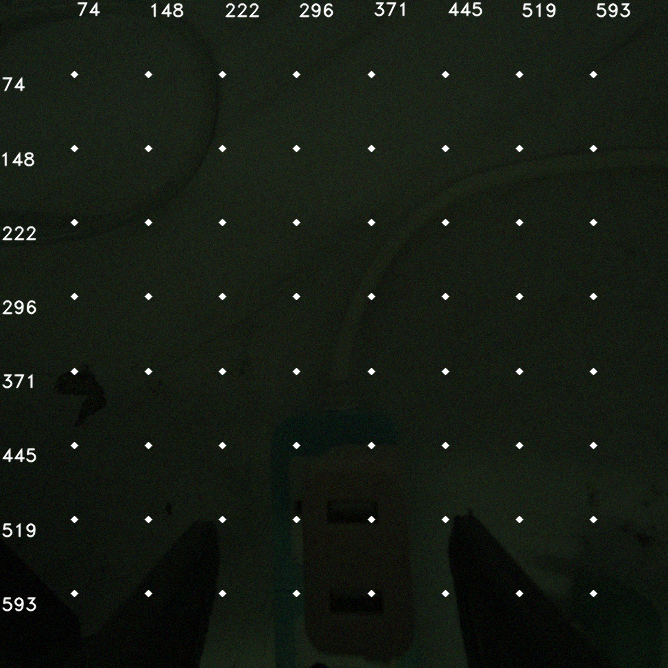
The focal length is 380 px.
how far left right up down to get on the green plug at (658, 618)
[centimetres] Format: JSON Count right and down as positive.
{"right_cm": 10.5, "down_cm": 4.4}

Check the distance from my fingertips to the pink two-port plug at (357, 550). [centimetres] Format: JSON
{"estimate_cm": 0.9}

